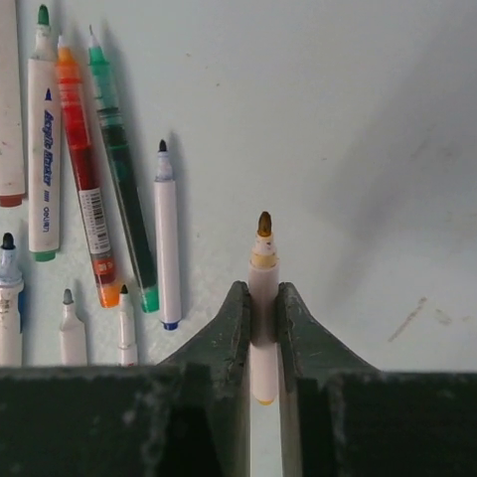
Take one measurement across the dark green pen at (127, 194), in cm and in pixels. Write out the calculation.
Real size ≈ 12.2 cm
Edge pixels: (90, 31), (154, 310)
Size in the image = √((154 - 90)² + (310 - 31)²) = 286 px
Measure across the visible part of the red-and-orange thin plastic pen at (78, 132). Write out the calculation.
Real size ≈ 12.0 cm
Edge pixels: (60, 36), (111, 306)
Size in the image = √((111 - 60)² + (306 - 36)²) = 275 px
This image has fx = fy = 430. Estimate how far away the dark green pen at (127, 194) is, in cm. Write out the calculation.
Depth = focal length × real size / size in the image = 430 × 12.2 / 286 = 18.3 cm
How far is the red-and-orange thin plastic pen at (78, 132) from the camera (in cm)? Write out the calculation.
Depth = focal length × real size / size in the image = 430 × 12.0 / 275 = 18.8 cm
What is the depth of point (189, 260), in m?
0.20
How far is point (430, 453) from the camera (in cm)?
3.1
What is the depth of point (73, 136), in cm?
18.0
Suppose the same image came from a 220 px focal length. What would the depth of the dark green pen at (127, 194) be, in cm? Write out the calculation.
Depth = focal length × real size / size in the image = 220 × 12.2 / 286 = 9.4 cm
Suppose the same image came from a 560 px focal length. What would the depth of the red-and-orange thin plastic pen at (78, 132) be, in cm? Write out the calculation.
Depth = focal length × real size / size in the image = 560 × 12.0 / 275 = 24.4 cm
